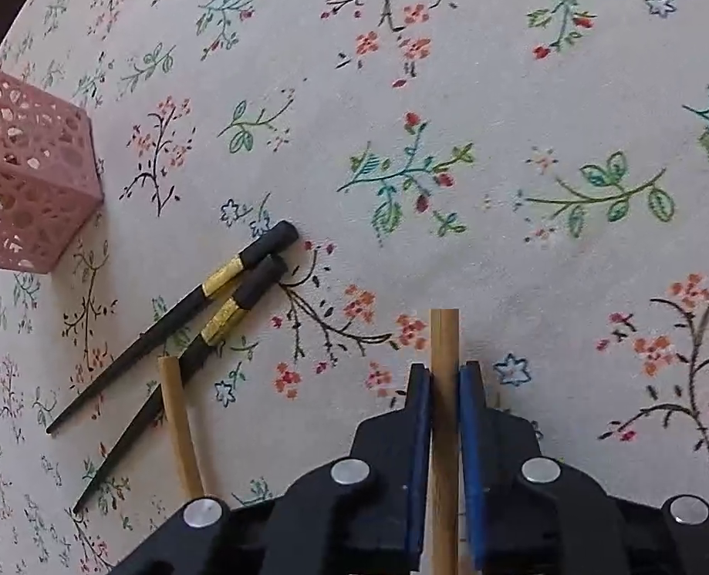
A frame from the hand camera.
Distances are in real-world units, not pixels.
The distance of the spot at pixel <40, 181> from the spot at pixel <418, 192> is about 16.9 cm.
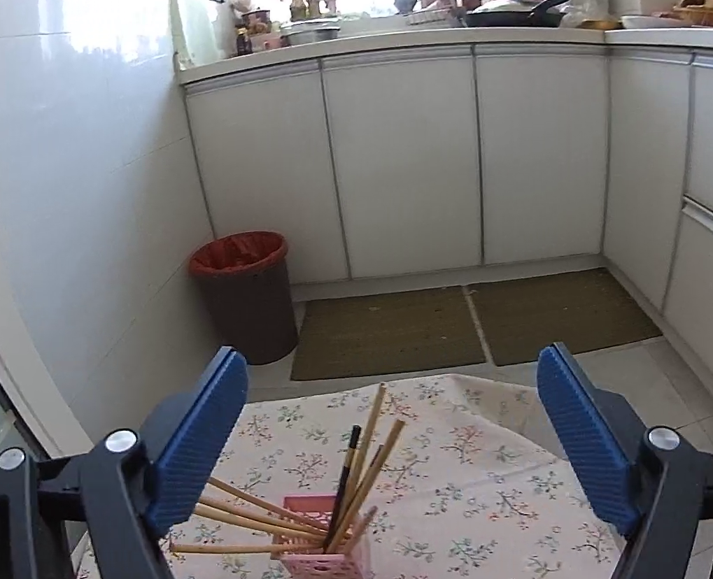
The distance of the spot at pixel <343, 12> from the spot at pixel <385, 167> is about 80.6 cm.
